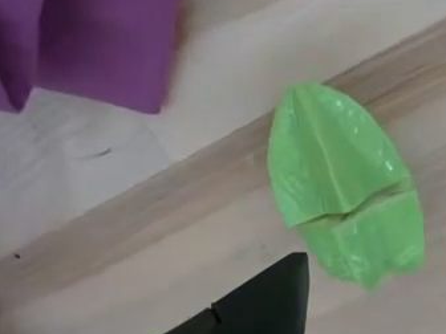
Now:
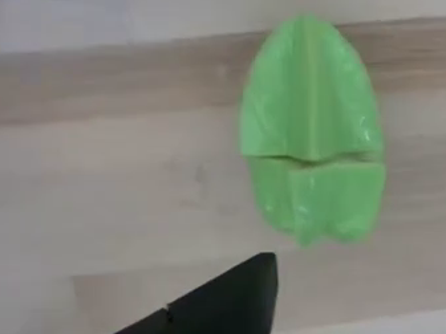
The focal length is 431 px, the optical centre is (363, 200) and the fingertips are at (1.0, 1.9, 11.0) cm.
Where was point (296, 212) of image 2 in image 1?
[351, 263]
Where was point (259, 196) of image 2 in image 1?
[318, 257]
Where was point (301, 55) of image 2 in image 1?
[304, 121]
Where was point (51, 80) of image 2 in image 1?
[122, 219]
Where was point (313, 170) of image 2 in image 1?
[353, 219]
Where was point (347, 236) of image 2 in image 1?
[409, 266]
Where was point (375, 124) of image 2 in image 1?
[393, 154]
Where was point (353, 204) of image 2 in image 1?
[401, 236]
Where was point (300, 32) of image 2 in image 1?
[297, 102]
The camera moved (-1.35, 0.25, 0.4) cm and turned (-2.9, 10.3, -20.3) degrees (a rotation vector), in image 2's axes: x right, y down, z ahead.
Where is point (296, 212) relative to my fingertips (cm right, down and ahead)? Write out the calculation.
In image 1: (351, 263)
Lens distortion: small
With the camera's turn undone = (351, 263) rotated by (2.9, -10.3, 20.3) degrees = (256, 221)
Parallax in x = 256 - 296 = -40 px
Pixels from centre = 256 - 363 = -107 px
Depth = (focal length * move right - pixels from centre * move ahead) / parallax = (431 * (-1.35) - (-107) * 0.4) / (-40) = (-581.85 - (-42.8)) / (-40) = -539.05 / (-40) = 13.5 cm
Right of the camera = (x - centre x) * depth / focal length = (296 - 363) * 13.5 / 431 = -2.1 cm
Down from the camera = (y - centre y) * depth / focal length = (212 - 200) * 13.5 / 431 = 0.4 cm
Offset = (right, down, depth) - fingertips = (-2.1, 0.4, 13.5) - (1.0, 1.9, 11.0) = (-3.1, -1.5, 2.5) cm
Would closing now pinch that exact spot? no
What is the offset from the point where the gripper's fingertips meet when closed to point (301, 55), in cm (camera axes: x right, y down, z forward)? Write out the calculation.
In image 1: (304, 121)
Lens distortion: small
With the camera's turn undone = (304, 121) rotated by (2.9, -10.3, 20.3) degrees = (260, 65)
Parallax in x = 260 - 301 = -41 px
Pixels from centre = 260 - 363 = -103 px
Depth = (focal length * move right - pixels from centre * move ahead) / parallax = (431 * (-1.35) - (-103) * 0.4) / (-41) = (-581.85 - (-41.2)) / (-41) = -540.65 / (-41) = 13.2 cm
Right of the camera = (x - centre x) * depth / focal length = (301 - 363) * 13.2 / 431 = -1.9 cm
Down from the camera = (y - centre y) * depth / focal length = (55 - 200) * 13.2 / 431 = -4.4 cm
Offset = (right, down, depth) - fingertips = (-1.9, -4.4, 13.2) - (1.0, 1.9, 11.0) = (-2.9, -6.3, 2.2) cm
Would closing now pinch that exact spot? no
